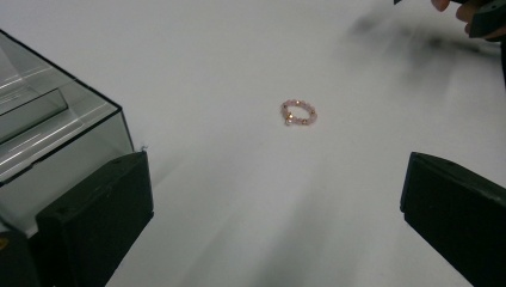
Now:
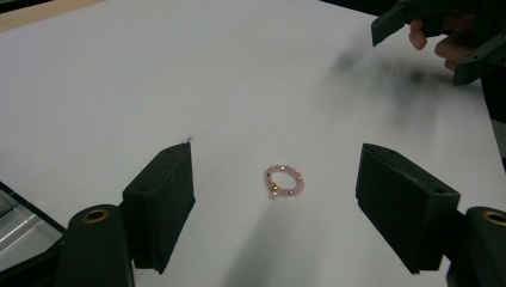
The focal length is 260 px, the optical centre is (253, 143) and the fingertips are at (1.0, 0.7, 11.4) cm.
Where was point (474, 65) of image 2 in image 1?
[490, 15]
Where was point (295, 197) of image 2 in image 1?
[308, 127]
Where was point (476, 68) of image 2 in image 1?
[494, 17]
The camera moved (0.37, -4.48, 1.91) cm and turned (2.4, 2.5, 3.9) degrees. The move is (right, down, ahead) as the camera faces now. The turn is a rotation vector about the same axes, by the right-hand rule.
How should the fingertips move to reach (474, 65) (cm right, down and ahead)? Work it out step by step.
In image 1: (490, 15)
Lens distortion: small
Without the rotation = (490, 15) rotated by (-2.4, -2.5, -3.9) degrees = (457, 18)
Parallax in y = 18 − 65 = -47 px
Pixels from centre = 18 − 143 = -125 px
Depth = (focal length × move down − pixels from centre × move ahead) ÷ parallax = (260 × (-4.48) − (-125) × 1.91) ÷ (-47) = (-1164.8 − (-238.75)) ÷ (-47) = -926.05 ÷ (-47) = 19.7 cm
Right of the camera ≈ 17.0 cm
Down from the camera ≈ -6.0 cm
From the fingertips = (right, down, depth) − fingertips = (17.0, -6.0, 19.7) − (1.0, 0.7, 11.4) = (16.0, -6.7, 8.3) cm
Would closing now pinch that exact spot? no
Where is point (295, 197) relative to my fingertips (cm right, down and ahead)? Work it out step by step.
In image 1: (308, 127)
Lens distortion: small
Without the rotation = (308, 127) rotated by (-2.4, -2.5, -3.9) degrees = (295, 135)
Parallax in y = 135 − 197 = -62 px
Pixels from centre = 135 − 143 = -8 px
Depth = (focal length × move down − pixels from centre × move ahead) ÷ parallax = (260 × (-4.48) − (-8) × 1.91) ÷ (-62) = (-1164.8 − (-15.28)) ÷ (-62) = -1149.52 ÷ (-62) = 18.5 cm
Right of the camera = (x − centre x) × depth ÷ focal length = (295 − 253) × 18.5 ÷ 260 = 3.0 cm
Down from the camera = (y − centre y) × depth ÷ focal length = (197 − 143) × 18.5 ÷ 260 = 3.8 cm
From the fingertips = (right, down, depth) − fingertips = (3.0, 3.8, 18.5) − (1.0, 0.7, 11.4) = (2.0, 3.1, 7.1) cm
Would closing now pinch that exact spot? no
